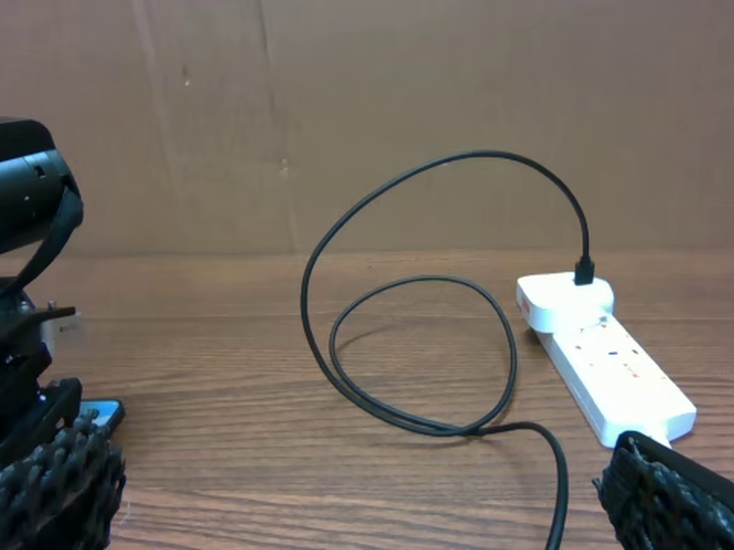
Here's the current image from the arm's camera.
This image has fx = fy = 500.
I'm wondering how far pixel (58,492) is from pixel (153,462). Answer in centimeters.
Straight line: 30.0 centimeters.
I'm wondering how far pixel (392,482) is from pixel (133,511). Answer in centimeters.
Straight line: 16.1 centimeters.
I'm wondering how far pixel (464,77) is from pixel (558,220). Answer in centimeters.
Straight line: 20.4 centimeters.
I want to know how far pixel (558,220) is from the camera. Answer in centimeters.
Its depth is about 59.5 centimeters.
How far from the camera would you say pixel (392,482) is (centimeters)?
About 31.3 centimeters.
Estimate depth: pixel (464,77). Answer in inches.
Its depth is about 21.1 inches.
